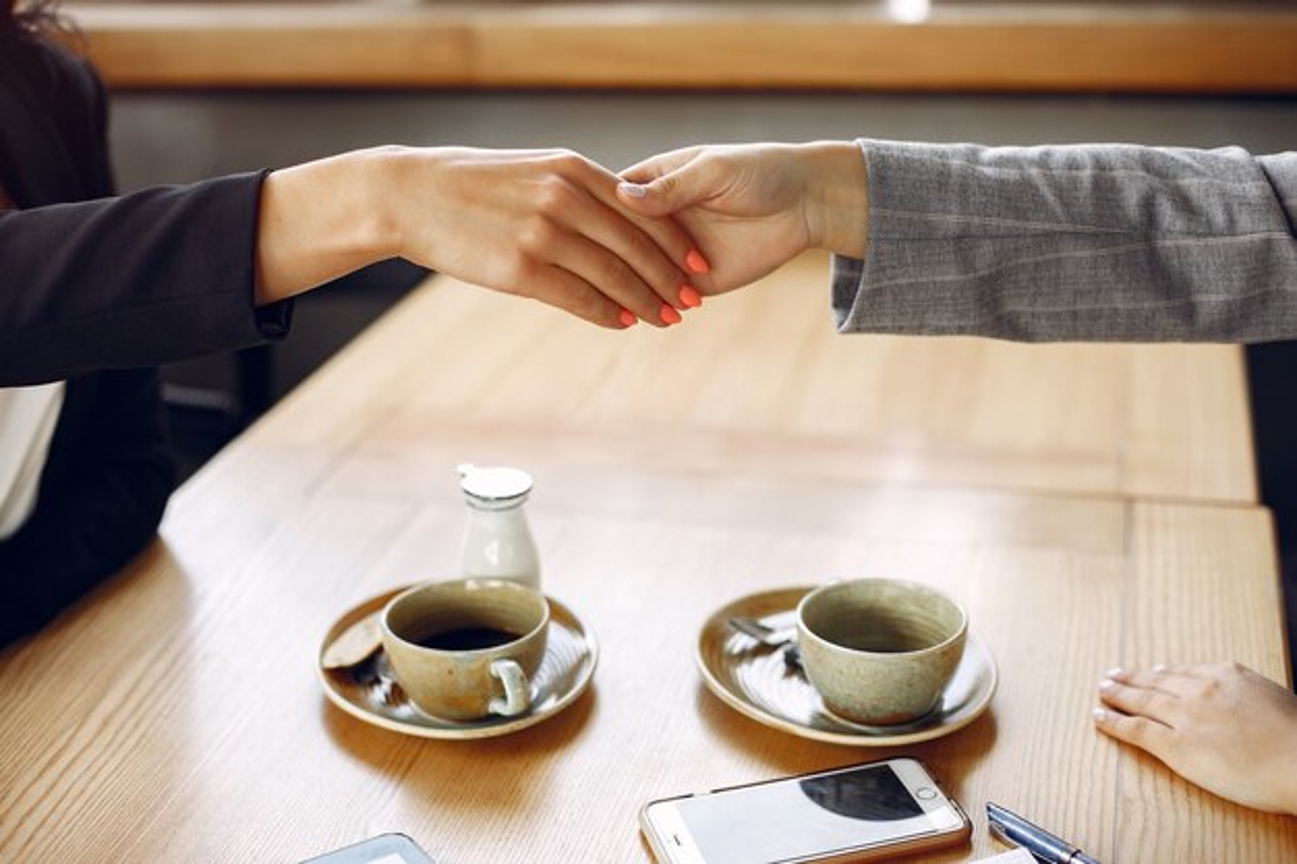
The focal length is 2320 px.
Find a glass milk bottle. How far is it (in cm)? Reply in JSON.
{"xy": [498, 525], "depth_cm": 142.5}
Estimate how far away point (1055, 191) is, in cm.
147.0
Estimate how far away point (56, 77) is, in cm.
167.3
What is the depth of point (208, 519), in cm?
160.1
